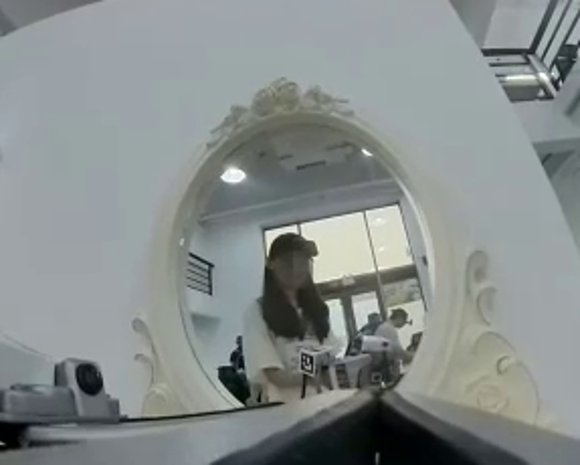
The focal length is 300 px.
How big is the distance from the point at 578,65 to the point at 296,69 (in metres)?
2.635

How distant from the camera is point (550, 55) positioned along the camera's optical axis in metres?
2.200

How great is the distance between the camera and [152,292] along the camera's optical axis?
0.561 meters

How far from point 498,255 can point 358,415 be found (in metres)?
0.470

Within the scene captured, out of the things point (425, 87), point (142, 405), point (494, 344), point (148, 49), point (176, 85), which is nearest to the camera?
point (494, 344)

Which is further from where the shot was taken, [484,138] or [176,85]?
[176,85]

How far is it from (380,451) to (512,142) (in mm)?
660

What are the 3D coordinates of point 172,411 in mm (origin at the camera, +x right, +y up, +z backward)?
(-210, -292, -477)

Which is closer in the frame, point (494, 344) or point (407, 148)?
point (494, 344)

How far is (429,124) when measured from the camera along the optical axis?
22.06 inches

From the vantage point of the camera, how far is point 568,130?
6.061ft

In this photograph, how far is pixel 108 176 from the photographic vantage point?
2.389ft

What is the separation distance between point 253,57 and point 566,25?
3.325 meters

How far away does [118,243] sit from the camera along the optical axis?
636 millimetres

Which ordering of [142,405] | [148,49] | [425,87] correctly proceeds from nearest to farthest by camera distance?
[142,405]
[425,87]
[148,49]

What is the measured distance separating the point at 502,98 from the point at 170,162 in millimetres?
771

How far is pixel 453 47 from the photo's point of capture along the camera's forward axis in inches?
25.66

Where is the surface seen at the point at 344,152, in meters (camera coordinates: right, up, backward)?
(0.105, 0.162, -0.599)

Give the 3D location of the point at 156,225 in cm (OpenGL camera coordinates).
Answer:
(-26.5, 1.5, -61.4)

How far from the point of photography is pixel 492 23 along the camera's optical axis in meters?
3.264

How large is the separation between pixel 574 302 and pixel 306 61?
79.1 cm

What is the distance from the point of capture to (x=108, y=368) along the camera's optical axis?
54.2 cm
